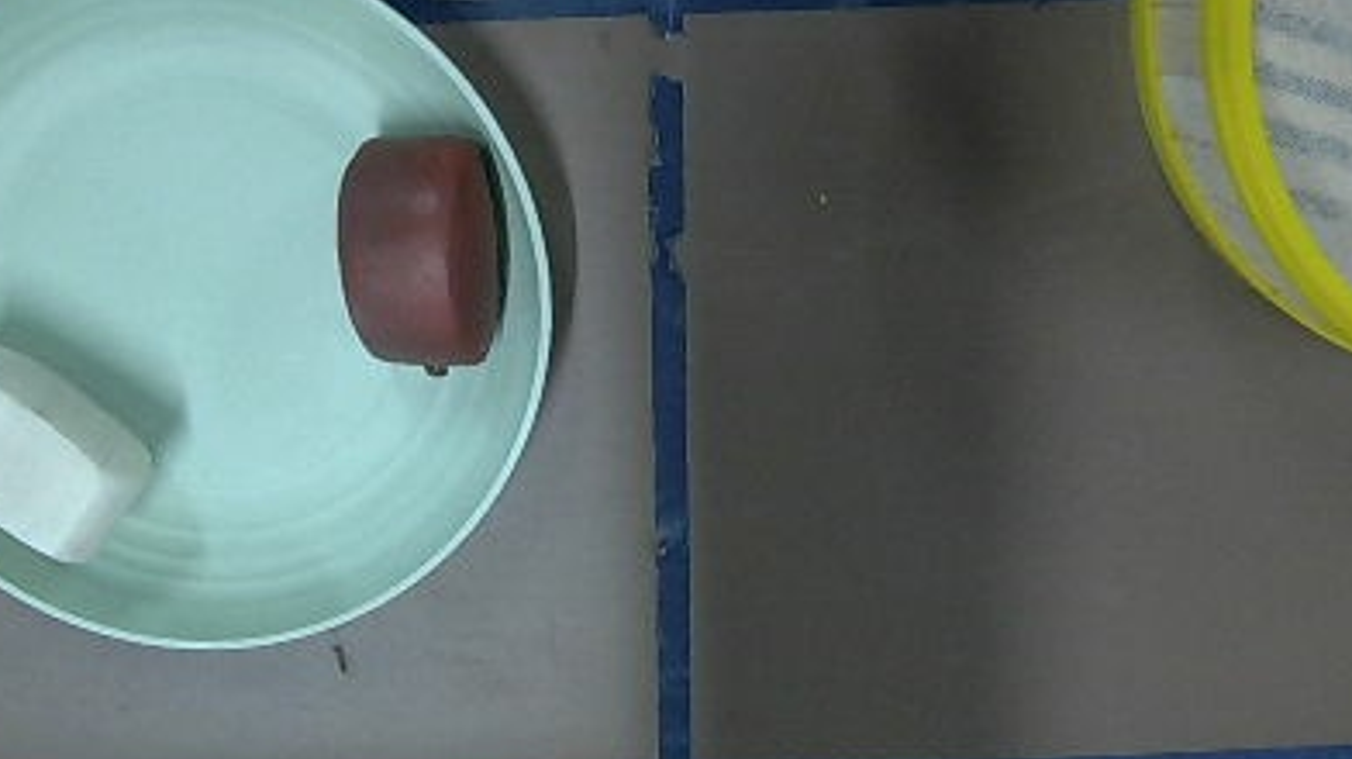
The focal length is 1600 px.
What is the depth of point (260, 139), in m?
0.445
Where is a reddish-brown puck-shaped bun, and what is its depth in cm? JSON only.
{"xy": [422, 232], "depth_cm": 40.8}
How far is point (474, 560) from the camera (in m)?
0.482
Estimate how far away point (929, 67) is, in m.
0.441
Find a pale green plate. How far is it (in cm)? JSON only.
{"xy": [91, 174], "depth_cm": 44.7}
